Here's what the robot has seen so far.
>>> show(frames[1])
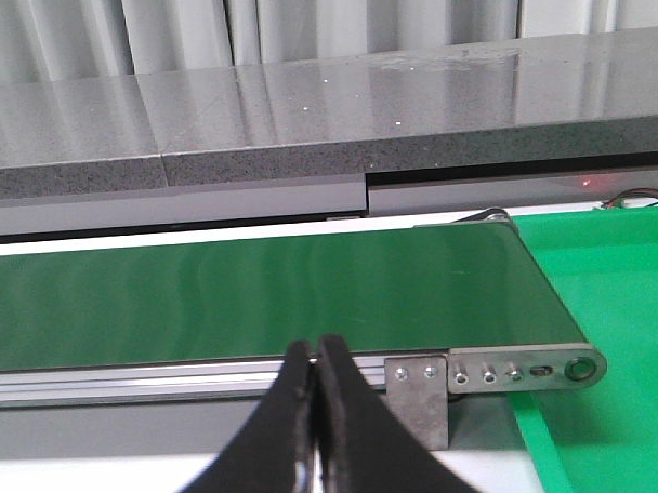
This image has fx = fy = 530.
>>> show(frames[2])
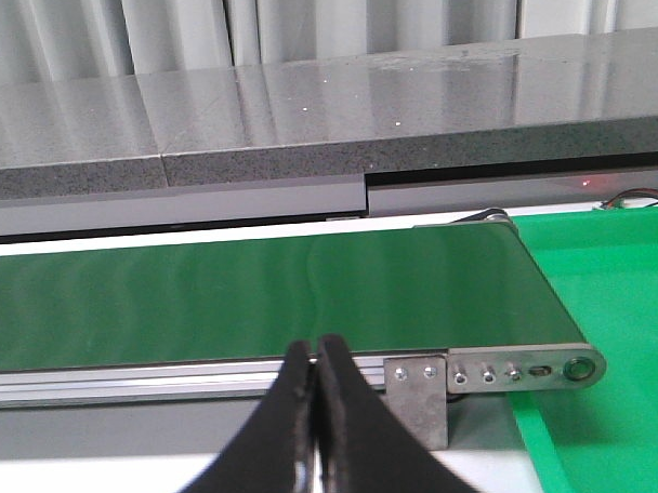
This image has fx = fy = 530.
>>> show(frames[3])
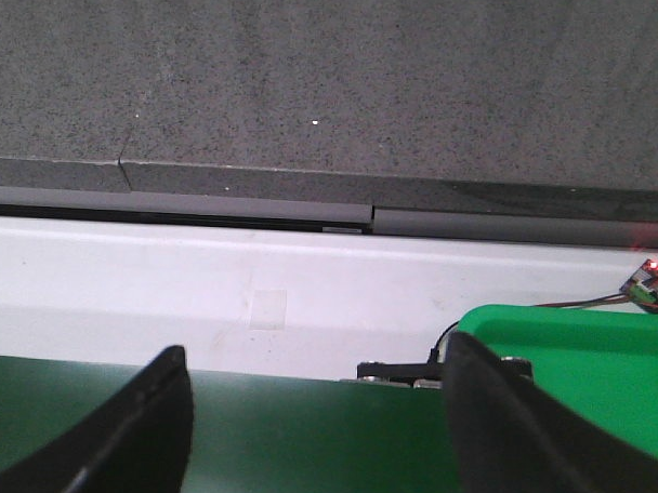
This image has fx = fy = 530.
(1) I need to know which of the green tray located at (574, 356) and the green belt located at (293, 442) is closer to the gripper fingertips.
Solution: the green belt
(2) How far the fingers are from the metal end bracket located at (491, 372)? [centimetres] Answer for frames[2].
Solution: about 20.1 centimetres
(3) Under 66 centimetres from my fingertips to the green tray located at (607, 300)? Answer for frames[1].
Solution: yes
